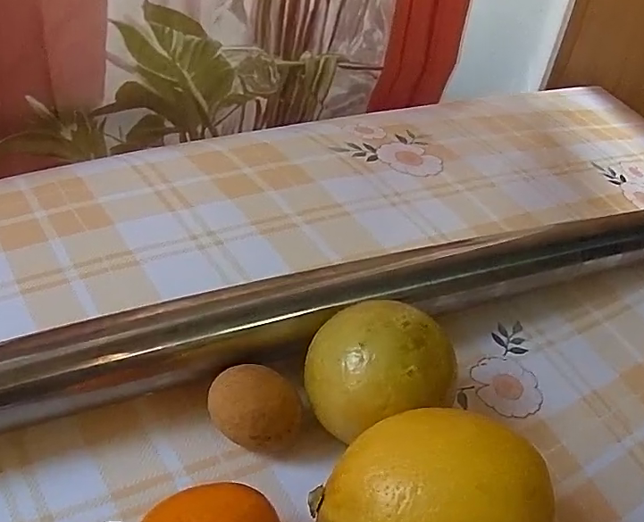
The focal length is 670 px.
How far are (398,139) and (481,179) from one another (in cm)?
5.5

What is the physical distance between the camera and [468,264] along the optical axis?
260 mm

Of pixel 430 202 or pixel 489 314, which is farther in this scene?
pixel 430 202

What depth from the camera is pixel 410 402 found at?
18.7cm

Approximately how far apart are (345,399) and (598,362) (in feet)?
0.470

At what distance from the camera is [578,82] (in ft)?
2.010

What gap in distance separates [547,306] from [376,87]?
18.05 inches

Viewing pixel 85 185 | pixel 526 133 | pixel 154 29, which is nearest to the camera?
pixel 85 185

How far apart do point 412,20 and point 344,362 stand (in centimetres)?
56.6

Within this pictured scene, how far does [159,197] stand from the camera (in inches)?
11.89

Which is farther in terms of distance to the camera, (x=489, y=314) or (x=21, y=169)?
(x=21, y=169)

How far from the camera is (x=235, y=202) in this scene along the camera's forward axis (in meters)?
0.309

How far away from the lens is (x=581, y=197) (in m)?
0.391

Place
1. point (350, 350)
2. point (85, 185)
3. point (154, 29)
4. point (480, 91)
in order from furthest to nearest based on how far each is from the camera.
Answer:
point (480, 91) > point (154, 29) > point (85, 185) > point (350, 350)

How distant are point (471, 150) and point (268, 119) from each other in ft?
1.009

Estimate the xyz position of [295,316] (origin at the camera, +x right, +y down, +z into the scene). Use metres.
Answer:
(-0.009, 0.018, 0.215)

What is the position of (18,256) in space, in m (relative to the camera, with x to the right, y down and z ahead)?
(-0.121, -0.005, 0.251)

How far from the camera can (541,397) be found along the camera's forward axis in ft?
0.819

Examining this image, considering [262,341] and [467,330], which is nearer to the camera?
[262,341]

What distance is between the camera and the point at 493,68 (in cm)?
79.4

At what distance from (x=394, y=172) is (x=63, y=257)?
183 millimetres

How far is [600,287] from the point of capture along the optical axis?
31.6cm

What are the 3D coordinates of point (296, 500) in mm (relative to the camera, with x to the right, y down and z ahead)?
(-7, 71, 191)
